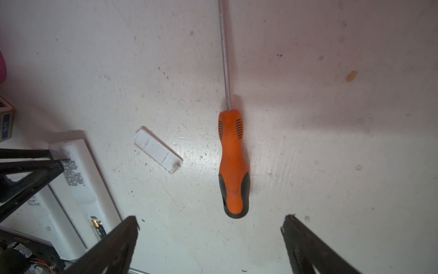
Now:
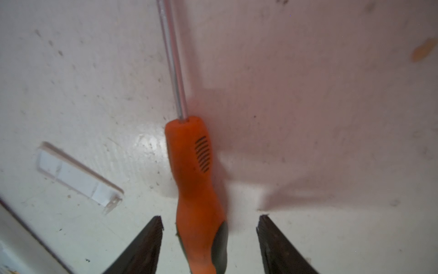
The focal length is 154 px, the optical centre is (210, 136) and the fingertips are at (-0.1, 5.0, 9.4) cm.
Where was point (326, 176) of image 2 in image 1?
[312, 148]
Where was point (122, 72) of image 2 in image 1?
[197, 87]
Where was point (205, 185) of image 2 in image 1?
[239, 146]
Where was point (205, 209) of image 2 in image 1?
[238, 160]
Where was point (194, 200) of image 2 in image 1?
[232, 154]
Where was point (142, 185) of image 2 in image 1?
[195, 155]
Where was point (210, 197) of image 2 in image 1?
[241, 154]
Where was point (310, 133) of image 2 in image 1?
[299, 120]
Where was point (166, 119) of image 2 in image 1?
[216, 112]
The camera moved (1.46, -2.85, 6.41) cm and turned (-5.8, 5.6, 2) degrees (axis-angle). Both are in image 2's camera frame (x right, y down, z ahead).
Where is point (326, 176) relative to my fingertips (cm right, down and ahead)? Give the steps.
In image 1: (312, 148)
Lens distortion: small
Without the rotation = (312, 148) rotated by (5.8, -5.6, -2) degrees = (292, 129)
Shift in y = 129 - 176 = -47 px
Pixels from centre = 129 - 136 = -7 px
Depth = (focal length * move down - pixels from centre * move ahead) / shift = (154 * (-2.85) - (-7) * 6.41) / (-47) = (-438.9 - (-44.87)) / (-47) = -394.03 / (-47) = 8.4 cm
Right of the camera: about 6.4 cm
Down from the camera: about 2.0 cm
Offset = (right, down, depth) - fingertips = (6.4, 2.0, 8.4) - (-0.1, 5.0, 9.4) = (6.5, -3.0, -1.0) cm
Is that point where the fingertips would close? no
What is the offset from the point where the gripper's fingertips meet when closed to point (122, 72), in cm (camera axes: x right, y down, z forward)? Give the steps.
In image 1: (197, 87)
Lens distortion: small
Without the rotation = (197, 87) rotated by (5.8, -5.6, -2) degrees = (179, 69)
Shift in x = 179 - 122 = 57 px
Pixels from centre = 179 - 210 = -31 px
Depth = (focal length * move right - pixels from centre * move ahead) / shift = (154 * 1.46 - (-31) * 6.41) / 57 = (224.84 - (-198.71)) / 57 = 423.55 / 57 = 7.4 cm
Right of the camera: about -4.3 cm
Down from the camera: about -2.9 cm
Offset = (right, down, depth) - fingertips = (-4.3, -2.9, 7.4) - (-0.1, 5.0, 9.4) = (-4.2, -7.9, -2.0) cm
Is that point where the fingertips would close? no
